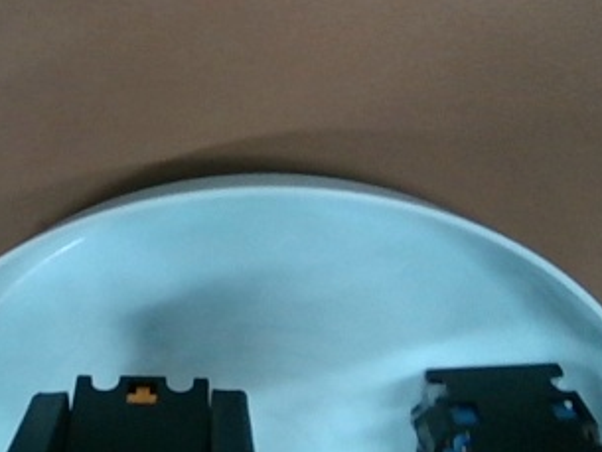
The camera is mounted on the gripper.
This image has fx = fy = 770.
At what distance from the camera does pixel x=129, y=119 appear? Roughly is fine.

around 15 cm

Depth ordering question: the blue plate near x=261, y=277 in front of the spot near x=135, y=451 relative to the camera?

no

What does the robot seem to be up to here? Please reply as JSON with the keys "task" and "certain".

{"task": "unclear; the gripper is held open over an empty-looking part of a dish", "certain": false}

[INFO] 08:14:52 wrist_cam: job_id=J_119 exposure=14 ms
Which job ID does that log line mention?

J_119

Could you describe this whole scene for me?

A pale blue, round dish with a smooth, shiny surface rests on a plain brown surface. Two dark gripper fingers reach in from the bottom edge, the left one with a small orange patch and the right one with bits of blue. The part of the dish in view looks empty, and the picture is a little blurry.

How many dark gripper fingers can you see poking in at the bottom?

Two

